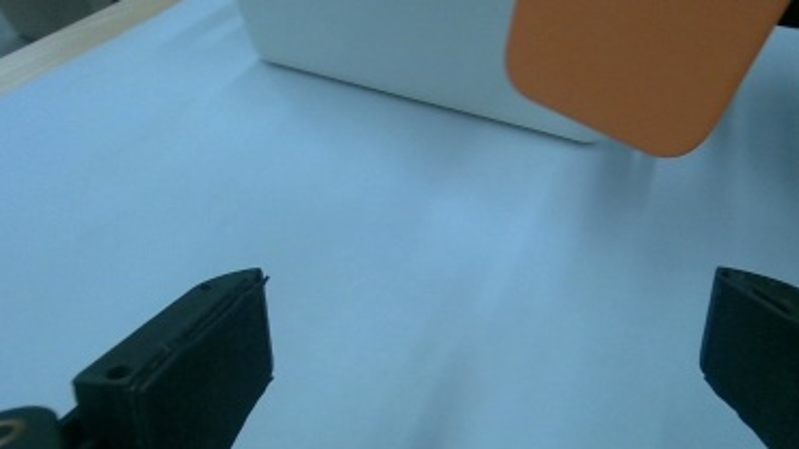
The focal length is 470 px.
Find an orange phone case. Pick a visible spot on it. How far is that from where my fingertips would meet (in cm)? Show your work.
Where the fingertips would meet: at (476, 290), depth ≈ 11.4 cm
Orange phone case: at (635, 65), depth ≈ 14.2 cm
Ahead = object depth - fingertip depth = 14.2 - 11.4 = 2.8 cm
Right of the fingertips ≈ 5.1 cm
Down from the fingertips ≈ -6.6 cm
Total distance = √(ahead² + right² + down²) = √(2.8² + 5.1² + (-6.6)²) = 8.8 cm
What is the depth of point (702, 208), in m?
0.255
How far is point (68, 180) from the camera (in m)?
0.268
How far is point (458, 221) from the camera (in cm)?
25.0
